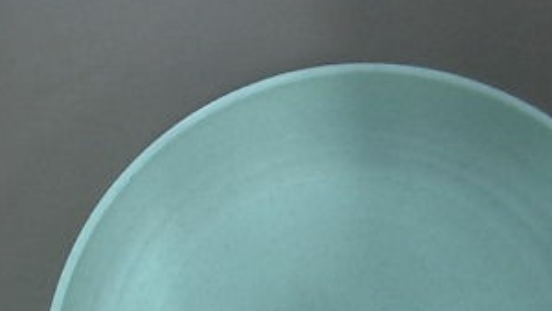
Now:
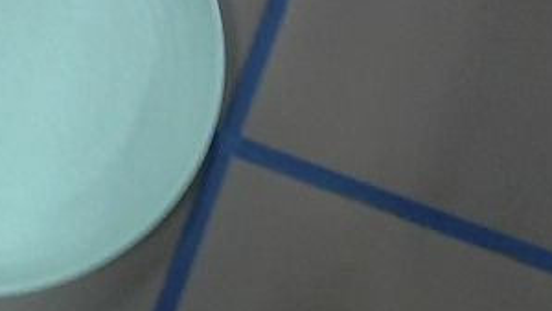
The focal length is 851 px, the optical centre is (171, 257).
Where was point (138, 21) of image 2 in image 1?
[524, 254]
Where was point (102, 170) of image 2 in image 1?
out of view
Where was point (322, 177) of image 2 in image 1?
out of view
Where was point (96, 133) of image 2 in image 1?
out of view
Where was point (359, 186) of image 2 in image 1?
out of view
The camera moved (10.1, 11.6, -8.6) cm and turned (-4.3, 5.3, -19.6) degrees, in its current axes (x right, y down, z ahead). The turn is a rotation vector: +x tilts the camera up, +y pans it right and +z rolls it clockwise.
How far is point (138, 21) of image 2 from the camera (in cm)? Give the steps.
In image 1: (524, 254)
Lens distortion: small
With the camera's turn undone = (524, 254) rotated by (4.3, -5.3, 19.6) degrees = (428, 294)
Shift in x = 428 − 138 = 290 px
Pixels from centre = 428 − 171 = 257 px
Depth = (focal length × move right − pixels from centre × move ahead) / shift = (851 × 10.1 − 257 × (-8.6)) / 290 = (8595.1 − (-2210.2)) / 290 = 10805.3 / 290 = 37.3 cm
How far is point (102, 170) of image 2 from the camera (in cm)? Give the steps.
In image 1: out of view, so can't triangulate
Depth by eye ≈ 37.0 cm
